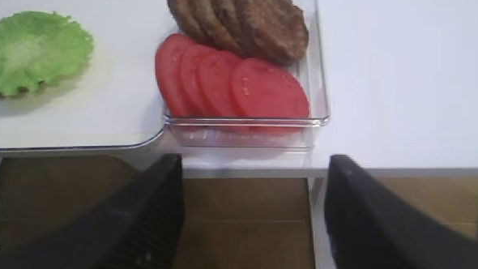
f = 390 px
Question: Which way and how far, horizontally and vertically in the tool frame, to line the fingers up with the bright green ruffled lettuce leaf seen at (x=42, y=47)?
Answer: To line the gripper up with the bright green ruffled lettuce leaf seen at (x=42, y=47) in its own frame, it should move 20.8 cm to the left and 2.6 cm down.

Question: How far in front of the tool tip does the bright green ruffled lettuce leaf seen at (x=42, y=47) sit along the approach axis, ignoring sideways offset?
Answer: The bright green ruffled lettuce leaf seen at (x=42, y=47): 28.1 cm.

